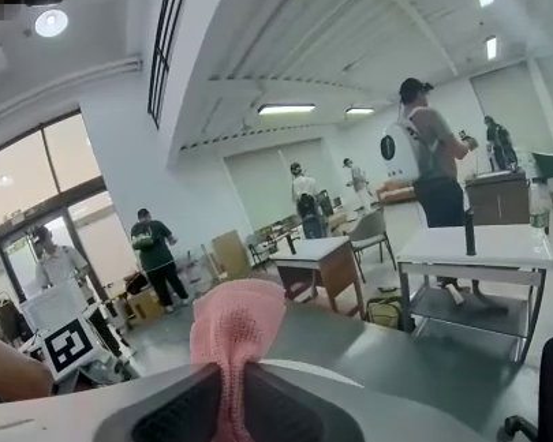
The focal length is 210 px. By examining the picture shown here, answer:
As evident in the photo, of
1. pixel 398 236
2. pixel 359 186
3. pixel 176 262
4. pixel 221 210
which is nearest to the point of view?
pixel 176 262

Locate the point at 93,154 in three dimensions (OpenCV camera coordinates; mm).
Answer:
(-3468, -1509, 3094)

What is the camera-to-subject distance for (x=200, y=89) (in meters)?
2.016

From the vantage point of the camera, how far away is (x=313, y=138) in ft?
19.679

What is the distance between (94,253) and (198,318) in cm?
437.0

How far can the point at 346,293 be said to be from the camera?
2.070m

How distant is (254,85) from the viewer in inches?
109.56

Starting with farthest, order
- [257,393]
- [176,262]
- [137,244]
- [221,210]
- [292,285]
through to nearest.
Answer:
[221,210], [176,262], [137,244], [292,285], [257,393]

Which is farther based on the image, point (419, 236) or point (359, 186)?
point (359, 186)

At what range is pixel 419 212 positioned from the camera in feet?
14.492

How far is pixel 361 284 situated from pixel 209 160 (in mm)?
3660

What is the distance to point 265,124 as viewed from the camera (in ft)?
15.095

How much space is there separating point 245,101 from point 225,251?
267.2 centimetres

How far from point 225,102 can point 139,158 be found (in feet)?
6.495

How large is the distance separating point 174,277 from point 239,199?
7.534ft

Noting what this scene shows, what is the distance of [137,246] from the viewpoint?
2417mm

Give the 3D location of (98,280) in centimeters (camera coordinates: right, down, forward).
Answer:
(-329.0, 100.0, 284.5)

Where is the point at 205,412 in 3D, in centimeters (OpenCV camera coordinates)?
(-2.9, 8.9, 6.7)

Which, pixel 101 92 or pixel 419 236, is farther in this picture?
pixel 101 92

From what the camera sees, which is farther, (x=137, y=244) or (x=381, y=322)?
(x=137, y=244)

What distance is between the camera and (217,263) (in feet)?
12.321

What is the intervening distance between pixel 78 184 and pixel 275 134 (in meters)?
4.597

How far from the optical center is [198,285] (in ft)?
10.231
